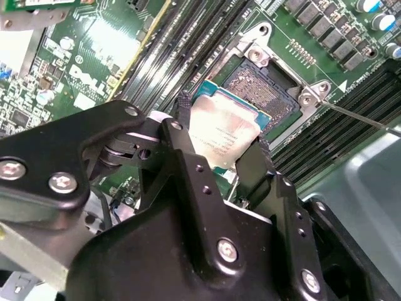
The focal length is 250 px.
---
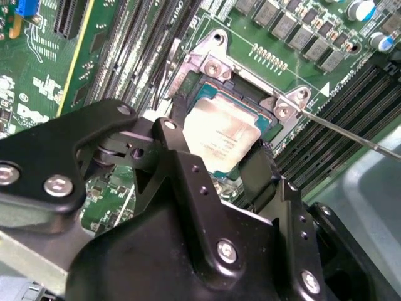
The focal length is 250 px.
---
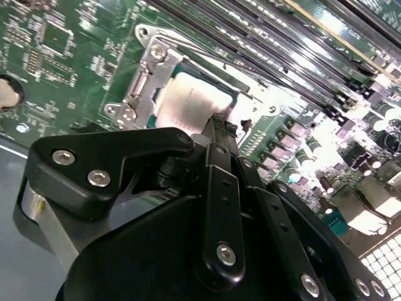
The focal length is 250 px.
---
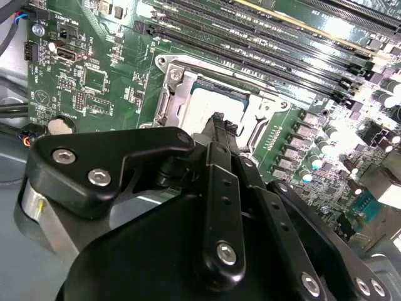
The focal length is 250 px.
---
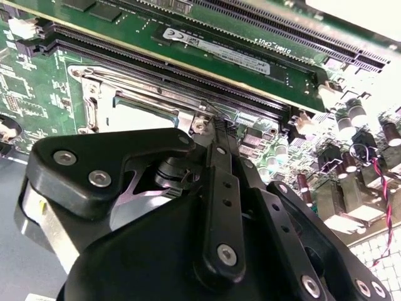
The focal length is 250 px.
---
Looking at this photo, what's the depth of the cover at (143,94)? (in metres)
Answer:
0.147
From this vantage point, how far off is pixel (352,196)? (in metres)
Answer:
0.161
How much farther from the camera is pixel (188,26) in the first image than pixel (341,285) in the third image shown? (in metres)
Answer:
0.068
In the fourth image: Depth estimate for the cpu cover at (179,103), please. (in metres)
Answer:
0.182
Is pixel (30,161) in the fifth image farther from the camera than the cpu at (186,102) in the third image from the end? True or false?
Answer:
false
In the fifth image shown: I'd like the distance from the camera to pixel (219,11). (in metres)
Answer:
0.101
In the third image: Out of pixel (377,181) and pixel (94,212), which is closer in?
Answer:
pixel (94,212)
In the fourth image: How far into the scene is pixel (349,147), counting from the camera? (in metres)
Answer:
0.196
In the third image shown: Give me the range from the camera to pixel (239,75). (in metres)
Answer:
0.154
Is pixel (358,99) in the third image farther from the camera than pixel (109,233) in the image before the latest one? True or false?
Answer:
true
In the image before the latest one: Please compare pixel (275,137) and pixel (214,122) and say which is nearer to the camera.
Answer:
pixel (214,122)
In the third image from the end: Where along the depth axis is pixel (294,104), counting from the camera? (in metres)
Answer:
0.164
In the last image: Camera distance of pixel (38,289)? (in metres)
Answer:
0.177
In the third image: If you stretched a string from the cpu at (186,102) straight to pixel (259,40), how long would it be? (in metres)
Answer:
0.056
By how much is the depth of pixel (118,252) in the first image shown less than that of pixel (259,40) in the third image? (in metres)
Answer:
0.088
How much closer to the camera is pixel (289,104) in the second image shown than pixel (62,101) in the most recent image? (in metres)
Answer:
0.031
